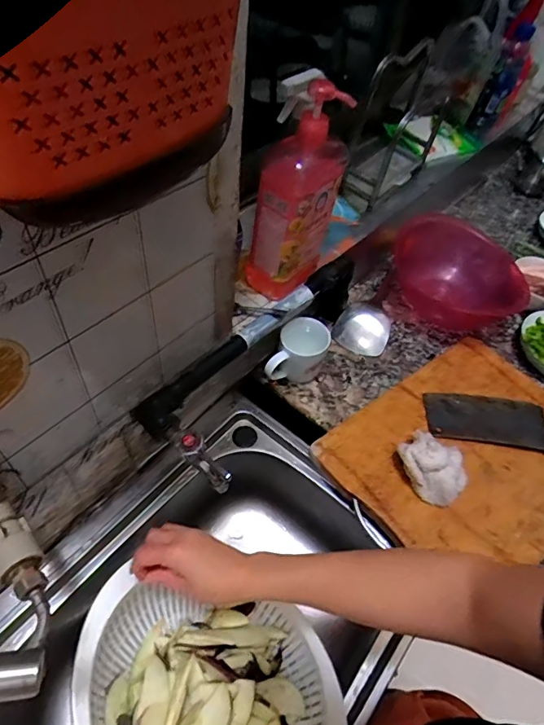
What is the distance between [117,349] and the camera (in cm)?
46.3

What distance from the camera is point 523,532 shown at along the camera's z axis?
0.603 m

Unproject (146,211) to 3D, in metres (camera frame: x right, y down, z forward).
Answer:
(-0.105, -0.127, 0.392)

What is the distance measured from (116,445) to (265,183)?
36.3 cm

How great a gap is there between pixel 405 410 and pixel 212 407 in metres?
0.293

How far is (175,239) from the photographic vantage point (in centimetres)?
43.9

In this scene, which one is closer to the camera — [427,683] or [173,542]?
[173,542]

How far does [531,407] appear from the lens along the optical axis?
0.714 meters

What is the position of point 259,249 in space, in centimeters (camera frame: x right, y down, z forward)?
(-1.7, -15.3, 63.2)

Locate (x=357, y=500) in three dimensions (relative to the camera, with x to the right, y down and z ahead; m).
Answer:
(0.114, 0.185, 0.621)

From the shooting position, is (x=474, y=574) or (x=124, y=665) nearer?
(x=474, y=574)

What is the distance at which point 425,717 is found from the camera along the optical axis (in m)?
0.443

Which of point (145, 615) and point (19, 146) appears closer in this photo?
point (19, 146)

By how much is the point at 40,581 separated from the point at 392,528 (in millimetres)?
407

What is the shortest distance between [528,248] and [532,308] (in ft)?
0.780

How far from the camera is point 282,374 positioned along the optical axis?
28.70 inches

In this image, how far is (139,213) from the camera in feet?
1.274

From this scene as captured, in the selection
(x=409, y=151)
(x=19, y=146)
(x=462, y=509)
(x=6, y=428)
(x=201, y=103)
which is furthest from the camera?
(x=409, y=151)

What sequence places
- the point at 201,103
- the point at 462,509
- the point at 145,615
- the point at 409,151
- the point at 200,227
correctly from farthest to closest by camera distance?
the point at 409,151, the point at 462,509, the point at 145,615, the point at 200,227, the point at 201,103

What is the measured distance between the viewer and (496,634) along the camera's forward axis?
1.093 feet

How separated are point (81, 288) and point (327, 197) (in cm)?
35.0

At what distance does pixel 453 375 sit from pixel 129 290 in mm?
547

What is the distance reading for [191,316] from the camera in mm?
528
